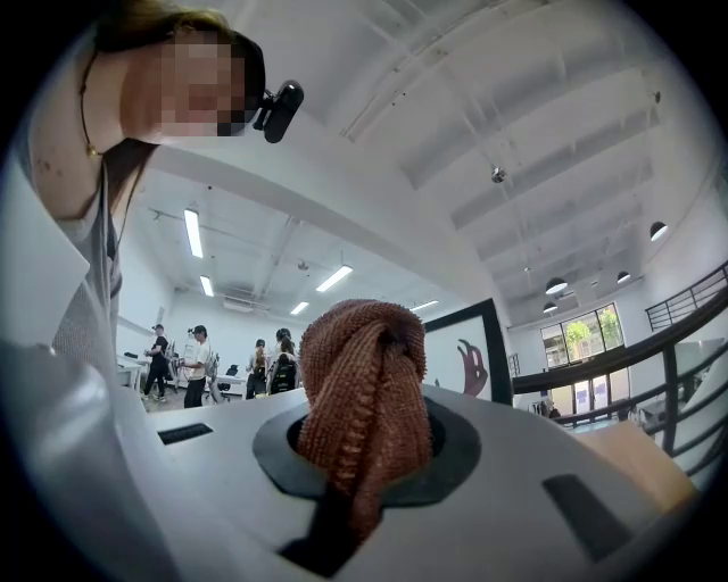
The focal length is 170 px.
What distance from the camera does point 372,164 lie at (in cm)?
183.1

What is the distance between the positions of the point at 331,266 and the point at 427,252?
297.1 cm

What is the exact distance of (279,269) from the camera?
14.362 feet

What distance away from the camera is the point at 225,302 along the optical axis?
15.936 feet

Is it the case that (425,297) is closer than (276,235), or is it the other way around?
(276,235)

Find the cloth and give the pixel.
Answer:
(366, 387)

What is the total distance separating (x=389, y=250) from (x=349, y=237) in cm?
42.1

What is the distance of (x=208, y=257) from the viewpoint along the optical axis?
11.538 ft

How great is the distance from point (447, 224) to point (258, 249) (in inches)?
161.69

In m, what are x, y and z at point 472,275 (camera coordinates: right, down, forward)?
(2.121, -0.339, 3.177)

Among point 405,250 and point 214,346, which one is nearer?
point 405,250

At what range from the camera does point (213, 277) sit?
438.3cm

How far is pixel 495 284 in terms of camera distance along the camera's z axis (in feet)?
16.453

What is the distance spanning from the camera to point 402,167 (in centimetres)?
220.9

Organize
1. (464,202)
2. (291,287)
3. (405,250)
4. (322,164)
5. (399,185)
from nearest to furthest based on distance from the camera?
(322,164) → (405,250) → (399,185) → (464,202) → (291,287)

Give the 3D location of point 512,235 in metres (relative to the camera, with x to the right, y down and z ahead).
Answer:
(3.524, -1.382, 3.371)

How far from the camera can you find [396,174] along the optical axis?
216.9 cm

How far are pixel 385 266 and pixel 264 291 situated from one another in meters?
4.130
